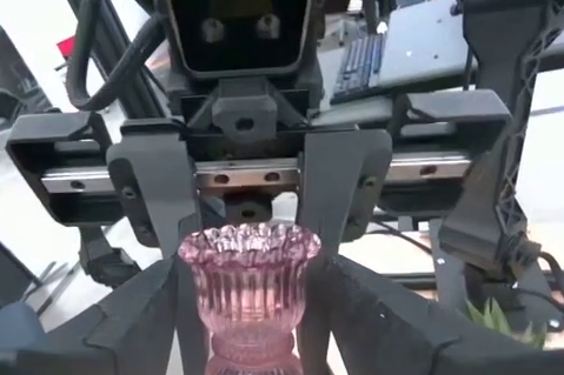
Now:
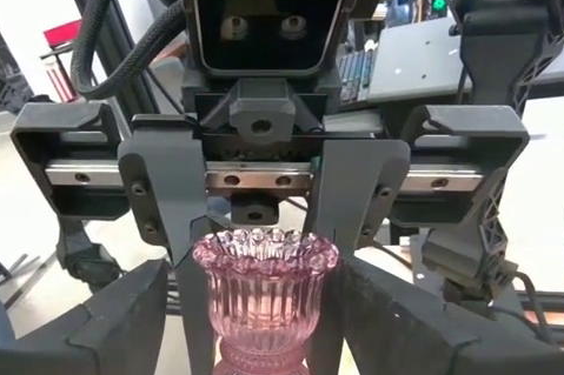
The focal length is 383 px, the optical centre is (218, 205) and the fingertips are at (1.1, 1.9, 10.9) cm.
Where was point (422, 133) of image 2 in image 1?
[406, 122]
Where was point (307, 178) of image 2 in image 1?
[295, 173]
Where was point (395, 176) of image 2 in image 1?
[378, 167]
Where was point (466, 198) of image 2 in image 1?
[456, 184]
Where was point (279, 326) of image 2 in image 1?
[263, 317]
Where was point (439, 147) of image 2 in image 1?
[427, 134]
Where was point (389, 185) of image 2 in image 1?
[373, 175]
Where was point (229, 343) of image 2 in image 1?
[218, 337]
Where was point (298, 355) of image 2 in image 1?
[285, 345]
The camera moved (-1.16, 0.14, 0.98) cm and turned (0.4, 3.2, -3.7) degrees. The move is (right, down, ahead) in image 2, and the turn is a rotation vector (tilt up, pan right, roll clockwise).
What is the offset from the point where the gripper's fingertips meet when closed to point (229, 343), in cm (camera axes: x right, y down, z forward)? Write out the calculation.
Same point in image 1: (218, 337)
Lens distortion: small
Corrected for the turn = (218, 337) rotated by (-0.4, -3.2, 3.7) degrees = (188, 339)
Disparity in x = 188 - 229 = -41 px
Pixels from centre = 188 - 218 = -30 px
Depth = (focal length * move right - pixels from centre * move ahead) / disparity = (383 * (-1.16) - (-30) * 0.98) / (-41) = (-444.28 - (-29.4)) / (-41) = -414.88 / (-41) = 10.1 cm
Right of the camera = (x - centre x) * depth / focal length = (229 - 218) * 10.1 / 383 = 0.3 cm
Down from the camera = (y - centre y) * depth / focal length = (343 - 205) * 10.1 / 383 = 3.6 cm
Offset = (right, down, depth) - fingertips = (0.3, 3.6, 10.1) - (1.1, 1.9, 10.9) = (-0.8, 1.7, -0.8) cm
Between the fingers? maybe
